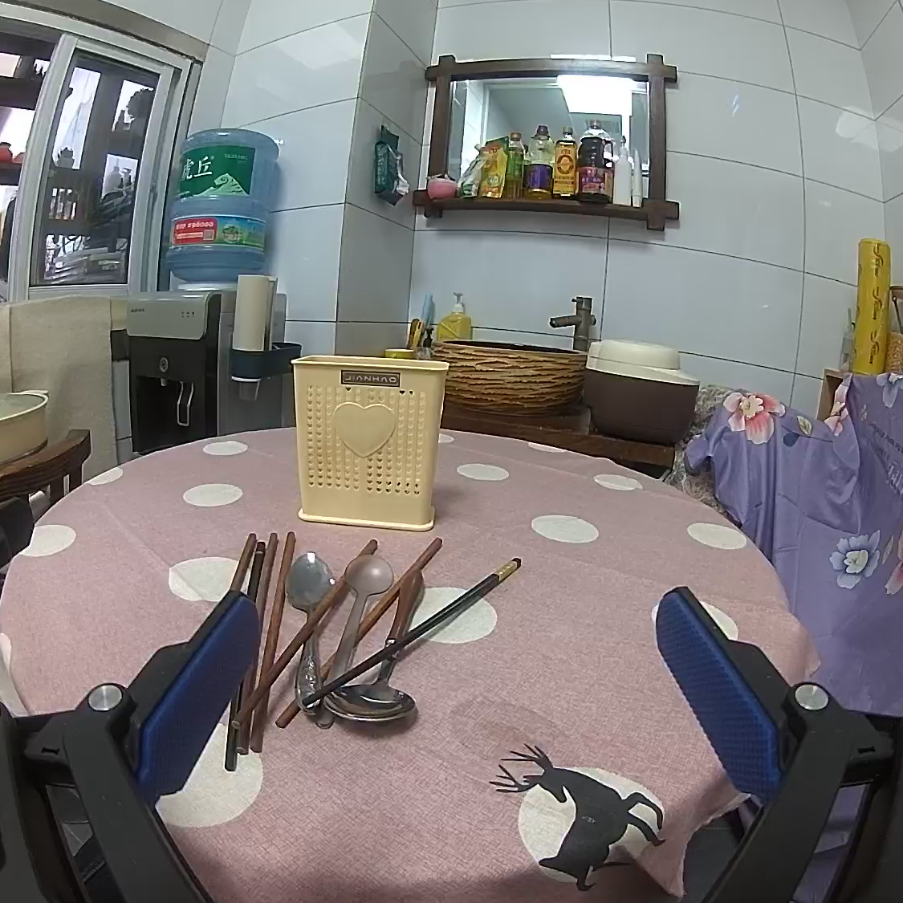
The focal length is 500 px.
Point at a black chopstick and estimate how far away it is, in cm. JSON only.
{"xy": [490, 583], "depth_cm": 36.9}
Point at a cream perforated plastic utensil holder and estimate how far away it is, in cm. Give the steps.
Location: (369, 416)
Opposite edges: (297, 434), (436, 446)
Apparent span = √((436 - 297)² + (446 - 434)²) = 140 px
Actual span ≈ 13.0 cm
Distance = focal length × actual span / apparent span = 500 × 13.0 / 140 = 46.4 cm
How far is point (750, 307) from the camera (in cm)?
116.5
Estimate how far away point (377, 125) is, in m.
1.101
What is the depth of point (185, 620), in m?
0.285
